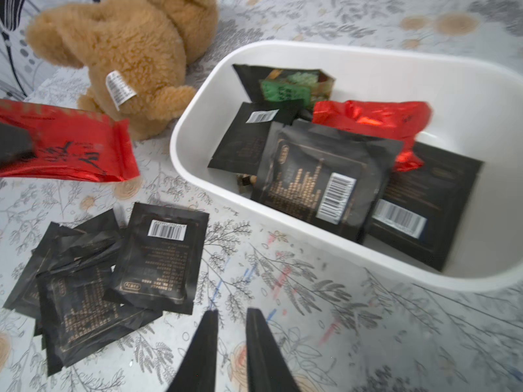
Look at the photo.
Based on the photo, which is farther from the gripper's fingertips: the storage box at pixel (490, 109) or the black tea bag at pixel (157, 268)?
storage box
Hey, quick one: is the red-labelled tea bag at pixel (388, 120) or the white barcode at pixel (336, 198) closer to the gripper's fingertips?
white barcode
